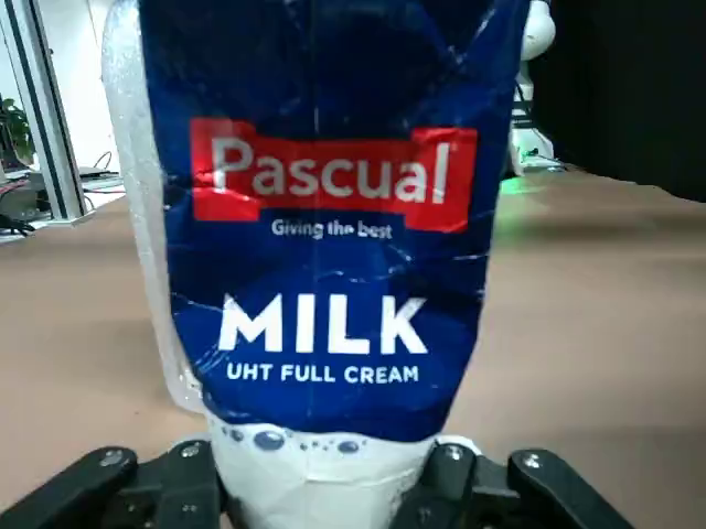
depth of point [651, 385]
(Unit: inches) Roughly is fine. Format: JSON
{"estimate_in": 11}

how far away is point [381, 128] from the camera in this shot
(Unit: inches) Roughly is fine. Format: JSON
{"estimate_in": 3}

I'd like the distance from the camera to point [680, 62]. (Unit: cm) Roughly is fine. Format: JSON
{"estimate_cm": 86}

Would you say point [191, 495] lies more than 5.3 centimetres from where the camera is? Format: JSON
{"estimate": true}

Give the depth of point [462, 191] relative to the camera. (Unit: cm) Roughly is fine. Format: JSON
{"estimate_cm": 7}

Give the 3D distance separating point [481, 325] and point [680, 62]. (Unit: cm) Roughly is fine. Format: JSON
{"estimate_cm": 87}

